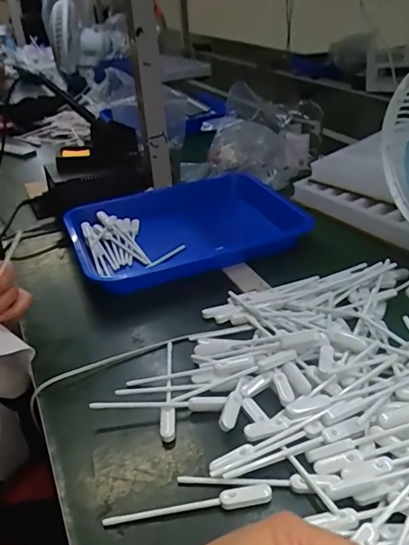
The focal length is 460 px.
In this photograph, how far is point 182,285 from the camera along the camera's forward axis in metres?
0.681

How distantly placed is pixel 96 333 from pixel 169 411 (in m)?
0.196

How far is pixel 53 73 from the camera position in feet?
6.779

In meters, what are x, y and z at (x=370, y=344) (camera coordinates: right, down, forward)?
(0.176, 0.077, 0.487)

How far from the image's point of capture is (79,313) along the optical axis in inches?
25.94

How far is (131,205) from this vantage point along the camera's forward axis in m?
0.858

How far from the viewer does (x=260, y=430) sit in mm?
434

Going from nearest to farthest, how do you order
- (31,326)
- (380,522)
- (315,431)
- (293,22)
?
(380,522) → (315,431) → (31,326) → (293,22)

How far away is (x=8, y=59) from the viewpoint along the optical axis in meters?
2.468

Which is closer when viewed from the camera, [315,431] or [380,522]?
[380,522]

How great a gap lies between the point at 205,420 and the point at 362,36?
1.679m

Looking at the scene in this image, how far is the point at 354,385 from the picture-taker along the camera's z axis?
46.5 cm

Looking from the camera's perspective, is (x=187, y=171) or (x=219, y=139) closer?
(x=219, y=139)

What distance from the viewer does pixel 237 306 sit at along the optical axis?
1.983ft

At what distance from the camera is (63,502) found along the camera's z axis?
16.41 inches

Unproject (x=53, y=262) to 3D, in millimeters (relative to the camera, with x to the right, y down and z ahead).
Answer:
(-253, -17, 774)

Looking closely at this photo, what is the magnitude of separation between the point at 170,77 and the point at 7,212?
110.7cm

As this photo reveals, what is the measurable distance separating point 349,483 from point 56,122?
141.4cm

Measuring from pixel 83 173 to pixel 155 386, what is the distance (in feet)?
1.665

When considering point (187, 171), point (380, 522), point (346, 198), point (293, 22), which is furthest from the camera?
point (293, 22)

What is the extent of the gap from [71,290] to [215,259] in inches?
8.80

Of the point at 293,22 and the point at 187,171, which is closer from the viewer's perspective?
the point at 187,171

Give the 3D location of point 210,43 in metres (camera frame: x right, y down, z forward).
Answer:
(0.028, -1.162, 2.378)
